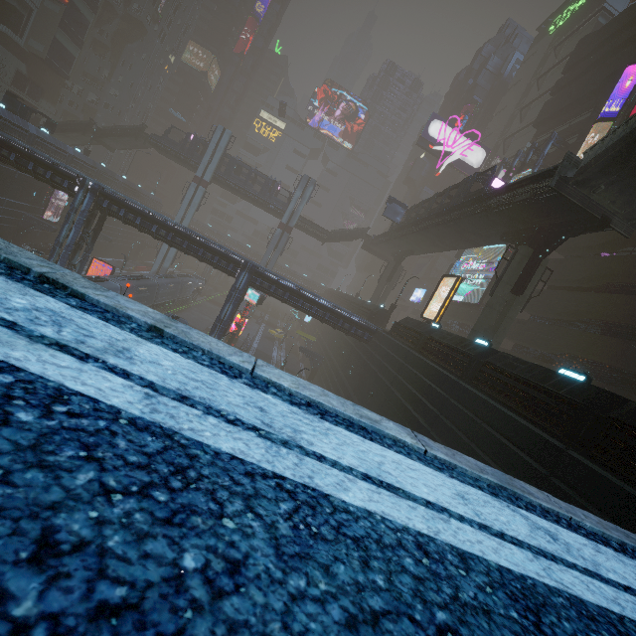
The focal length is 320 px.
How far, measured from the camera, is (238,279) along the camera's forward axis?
88.8 ft

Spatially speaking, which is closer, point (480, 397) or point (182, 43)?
point (480, 397)

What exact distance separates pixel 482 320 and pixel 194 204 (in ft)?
142

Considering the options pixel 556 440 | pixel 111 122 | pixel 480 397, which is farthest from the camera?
pixel 111 122

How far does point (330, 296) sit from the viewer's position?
64875 mm

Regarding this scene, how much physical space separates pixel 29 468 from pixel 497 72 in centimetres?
10827

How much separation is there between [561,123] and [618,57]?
22.7 feet

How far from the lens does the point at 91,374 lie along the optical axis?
3.66 ft

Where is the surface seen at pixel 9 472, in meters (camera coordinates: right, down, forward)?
(-0.64, 0.32, 0.66)

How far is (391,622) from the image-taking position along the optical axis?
30.2 inches

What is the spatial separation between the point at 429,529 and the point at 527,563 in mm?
525

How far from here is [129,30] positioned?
63000 millimetres

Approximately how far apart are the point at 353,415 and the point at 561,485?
1070cm

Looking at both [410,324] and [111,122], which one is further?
[111,122]

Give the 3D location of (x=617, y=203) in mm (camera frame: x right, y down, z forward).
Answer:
(15325, -5871, 16266)

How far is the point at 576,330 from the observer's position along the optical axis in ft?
75.4

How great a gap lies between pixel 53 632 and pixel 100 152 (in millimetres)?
85868

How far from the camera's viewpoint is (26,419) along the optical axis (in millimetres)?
802

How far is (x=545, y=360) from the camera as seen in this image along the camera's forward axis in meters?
25.9

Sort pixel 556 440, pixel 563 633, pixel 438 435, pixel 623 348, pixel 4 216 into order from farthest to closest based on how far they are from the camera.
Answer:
pixel 4 216 > pixel 623 348 > pixel 438 435 > pixel 556 440 > pixel 563 633

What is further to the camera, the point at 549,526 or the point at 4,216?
the point at 4,216

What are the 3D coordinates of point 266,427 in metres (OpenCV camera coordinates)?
(-0.22, 0.47, 1.37)

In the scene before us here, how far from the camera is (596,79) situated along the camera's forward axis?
3438 centimetres
